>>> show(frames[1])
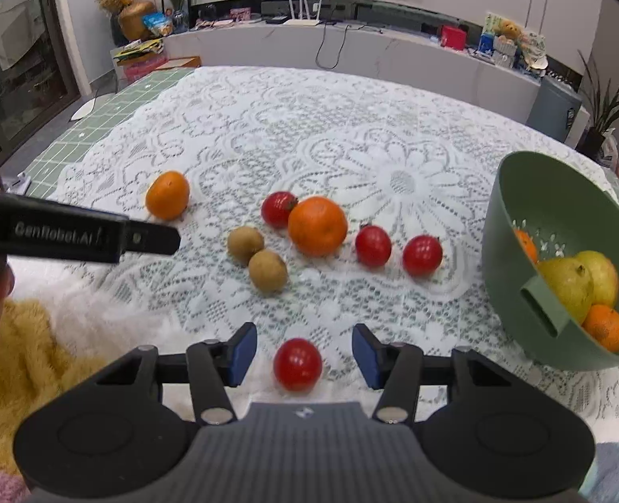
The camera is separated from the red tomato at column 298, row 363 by 15.8 cm.
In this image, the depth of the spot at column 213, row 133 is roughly 35.5 cm.
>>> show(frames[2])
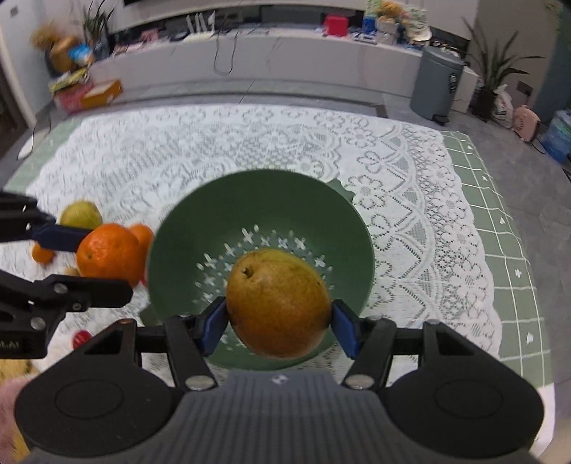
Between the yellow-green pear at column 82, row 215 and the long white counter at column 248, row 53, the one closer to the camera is the yellow-green pear.
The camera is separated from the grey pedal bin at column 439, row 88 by 115.4 cm.
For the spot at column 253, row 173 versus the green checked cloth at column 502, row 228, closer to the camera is the spot at column 253, row 173.
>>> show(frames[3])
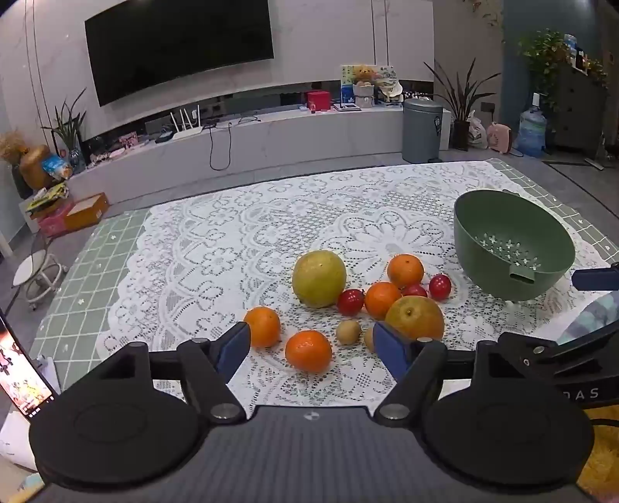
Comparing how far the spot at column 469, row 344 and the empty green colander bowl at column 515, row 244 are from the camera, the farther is the empty green colander bowl at column 515, row 244.
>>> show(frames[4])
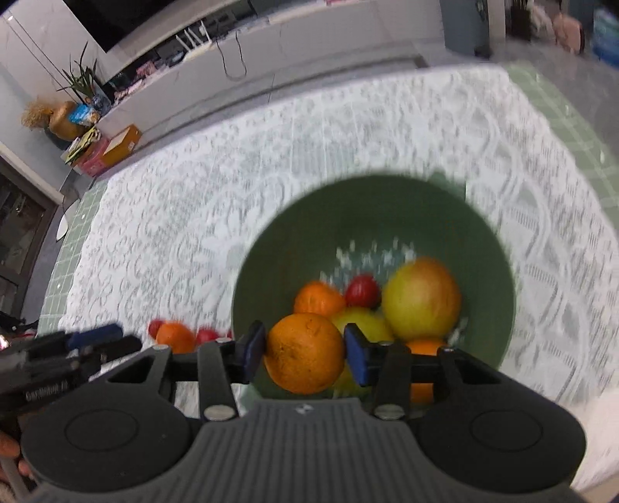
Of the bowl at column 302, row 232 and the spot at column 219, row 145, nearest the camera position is the bowl at column 302, row 232.
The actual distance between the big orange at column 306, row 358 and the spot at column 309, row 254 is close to 14.9 cm.
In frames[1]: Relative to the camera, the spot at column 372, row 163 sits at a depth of 31.2 cm.
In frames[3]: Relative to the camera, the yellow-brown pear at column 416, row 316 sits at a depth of 25.5 cm.
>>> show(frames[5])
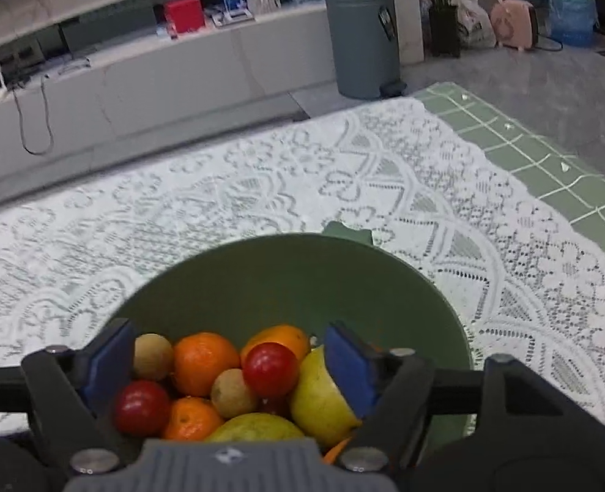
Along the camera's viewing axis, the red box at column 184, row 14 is 156.1 cm out.
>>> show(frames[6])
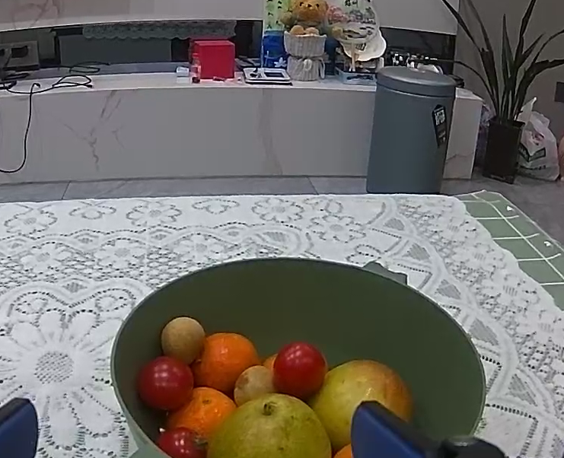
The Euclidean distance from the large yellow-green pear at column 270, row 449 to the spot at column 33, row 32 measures 197.4 cm.
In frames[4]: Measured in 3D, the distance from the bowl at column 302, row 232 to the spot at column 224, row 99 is 162.4 cm.
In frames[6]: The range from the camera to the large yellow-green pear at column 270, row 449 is 25.2 cm.
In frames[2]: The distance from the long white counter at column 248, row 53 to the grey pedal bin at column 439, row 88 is 113.7 cm.
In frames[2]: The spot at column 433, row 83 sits 115.8 cm from the camera.
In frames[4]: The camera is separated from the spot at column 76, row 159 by 165.5 cm.
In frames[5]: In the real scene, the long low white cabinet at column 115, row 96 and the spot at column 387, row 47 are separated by 101.4 cm, point to point.
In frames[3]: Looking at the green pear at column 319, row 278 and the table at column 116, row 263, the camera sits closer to the green pear.
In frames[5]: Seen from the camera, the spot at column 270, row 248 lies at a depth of 28.6 cm.
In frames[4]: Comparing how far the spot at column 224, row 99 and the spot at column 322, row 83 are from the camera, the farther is the spot at column 224, row 99.
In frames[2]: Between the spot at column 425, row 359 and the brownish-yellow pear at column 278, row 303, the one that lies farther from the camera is the brownish-yellow pear at column 278, row 303.
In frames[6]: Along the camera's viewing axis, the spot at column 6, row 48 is 180.6 cm out.
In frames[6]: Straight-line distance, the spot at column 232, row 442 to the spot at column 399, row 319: 14.7 cm.
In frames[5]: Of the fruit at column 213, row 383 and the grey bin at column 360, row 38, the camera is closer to the fruit.
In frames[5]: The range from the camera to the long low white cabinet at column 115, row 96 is 154.3 cm.
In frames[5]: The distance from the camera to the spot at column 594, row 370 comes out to 26.0 cm.
